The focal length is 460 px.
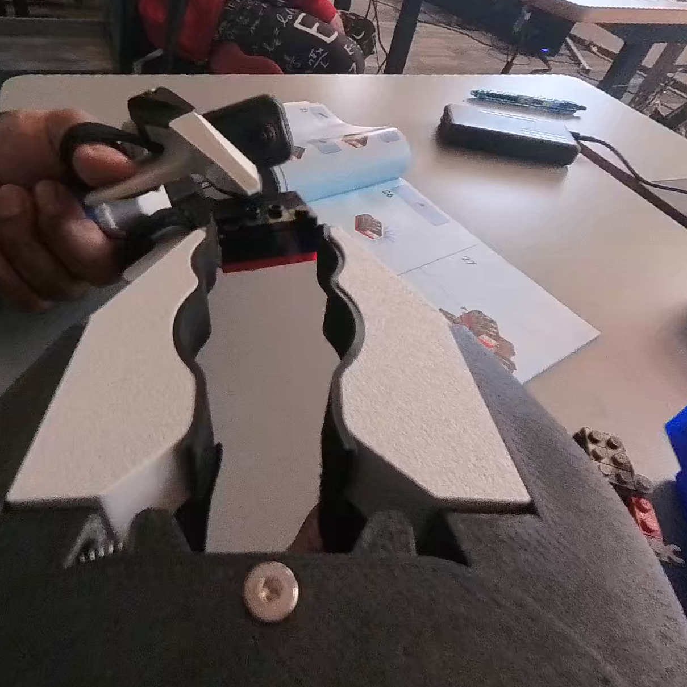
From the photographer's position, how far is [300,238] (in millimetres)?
145

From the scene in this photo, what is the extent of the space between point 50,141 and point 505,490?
0.228 meters

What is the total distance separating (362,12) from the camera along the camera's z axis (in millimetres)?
3766

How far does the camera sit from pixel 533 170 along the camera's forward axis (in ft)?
1.521

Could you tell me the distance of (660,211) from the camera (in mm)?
455

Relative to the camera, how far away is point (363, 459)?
0.075 m

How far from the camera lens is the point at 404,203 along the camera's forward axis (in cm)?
38.3

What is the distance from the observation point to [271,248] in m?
0.144

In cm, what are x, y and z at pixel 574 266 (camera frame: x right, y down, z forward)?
(16.9, -6.5, 37.3)

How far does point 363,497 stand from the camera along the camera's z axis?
0.079 meters

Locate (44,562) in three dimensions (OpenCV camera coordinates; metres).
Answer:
(-0.037, 0.026, 0.055)

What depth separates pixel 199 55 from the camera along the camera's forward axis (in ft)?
3.525

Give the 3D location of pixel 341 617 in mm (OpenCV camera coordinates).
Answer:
(-1, 28, 54)
